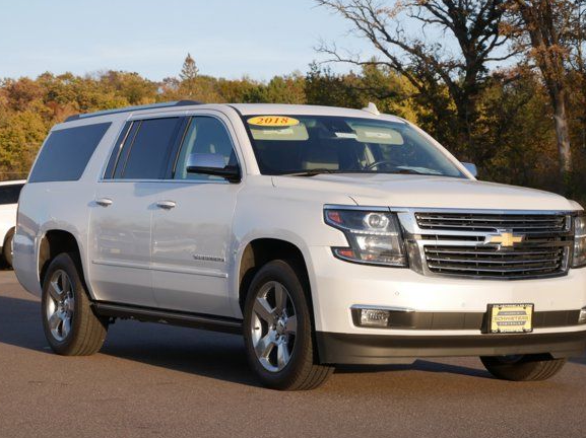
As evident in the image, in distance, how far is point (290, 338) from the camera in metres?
8.65

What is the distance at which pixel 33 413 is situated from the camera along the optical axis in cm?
795

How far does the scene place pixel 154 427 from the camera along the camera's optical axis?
24.3ft

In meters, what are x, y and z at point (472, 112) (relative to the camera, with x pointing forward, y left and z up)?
(52.45, -7.12, 4.25)

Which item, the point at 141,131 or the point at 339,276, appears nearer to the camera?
the point at 339,276

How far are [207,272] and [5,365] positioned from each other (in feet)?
6.70

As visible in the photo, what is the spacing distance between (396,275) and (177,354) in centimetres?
363

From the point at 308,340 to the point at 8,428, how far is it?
195cm

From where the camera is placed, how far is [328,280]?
8164mm

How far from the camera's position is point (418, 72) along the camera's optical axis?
52325 millimetres

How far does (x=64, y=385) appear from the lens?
30.1 feet

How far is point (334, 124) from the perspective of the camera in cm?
994

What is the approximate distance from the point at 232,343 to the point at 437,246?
425cm

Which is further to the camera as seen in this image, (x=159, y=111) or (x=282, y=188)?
(x=159, y=111)

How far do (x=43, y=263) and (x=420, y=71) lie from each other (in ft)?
137

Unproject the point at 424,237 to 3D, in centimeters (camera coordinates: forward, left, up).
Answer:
(821, -81, -12)

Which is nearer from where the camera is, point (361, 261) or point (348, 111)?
point (361, 261)

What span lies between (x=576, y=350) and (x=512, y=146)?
148ft

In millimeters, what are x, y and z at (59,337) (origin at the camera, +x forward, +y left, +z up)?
(11130, 1963, -994)

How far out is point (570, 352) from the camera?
883cm

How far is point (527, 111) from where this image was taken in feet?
227
